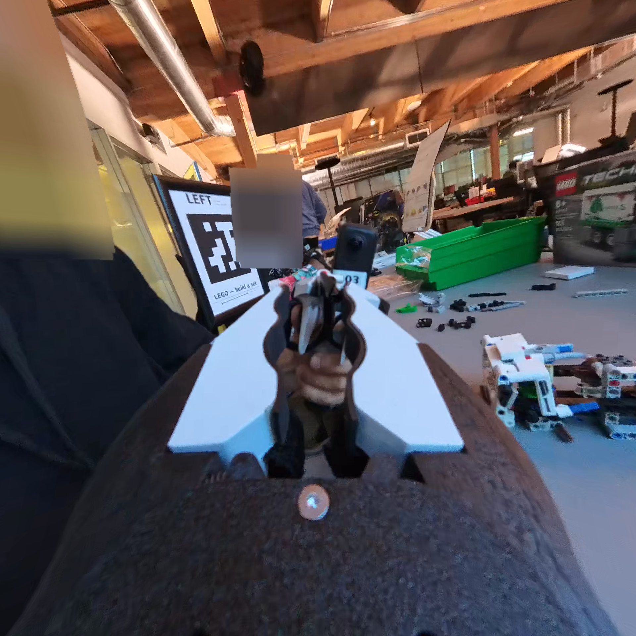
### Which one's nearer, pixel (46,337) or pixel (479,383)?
pixel (46,337)

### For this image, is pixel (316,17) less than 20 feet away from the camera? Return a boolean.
True

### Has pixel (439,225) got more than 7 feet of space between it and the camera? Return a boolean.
True

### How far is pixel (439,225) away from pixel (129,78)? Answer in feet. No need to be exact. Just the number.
16

